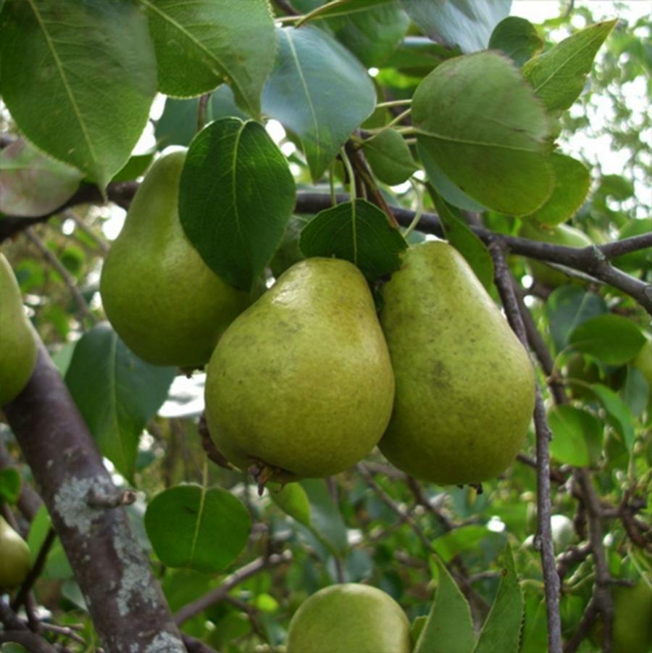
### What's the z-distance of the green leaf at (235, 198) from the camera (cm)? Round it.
52 centimetres

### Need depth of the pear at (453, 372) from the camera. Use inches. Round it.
20 inches

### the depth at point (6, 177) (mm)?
659 millimetres

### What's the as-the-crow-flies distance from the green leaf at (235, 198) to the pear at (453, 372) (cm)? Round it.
11 centimetres

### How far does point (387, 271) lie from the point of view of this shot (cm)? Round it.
55 centimetres

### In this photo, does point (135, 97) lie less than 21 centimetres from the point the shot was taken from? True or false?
False

